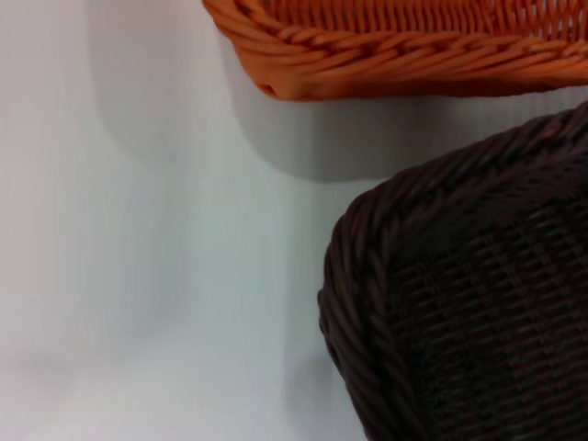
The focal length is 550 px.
what depth is pixel 72,67 at
A: 8.4 cm
B: 14.3 cm
C: 24.4 cm
C
Tell me how far it is between pixel 231,36 and pixel 77,269.
A: 5.9 cm
B: 12.1 cm
B
Please tell me the depth of pixel 560,25 as seen from the camera.
A: 27.4 cm
B: 54.5 cm
A
Tell me: pixel 455,124 or pixel 77,269, which is nearer the camera?
A: pixel 77,269
B: pixel 455,124
A
Compute the depth of pixel 28,257 in camera coordinates.
A: 13.3 cm
B: 66.1 cm
C: 38.7 cm
D: 22.7 cm
D
what is distance of pixel 231,36 to the camera
A: 7.8 cm
B: 16.9 cm
B
From where this photo was taken, how far away is pixel 265,396?
A: 24.3 cm
B: 38.4 cm
A
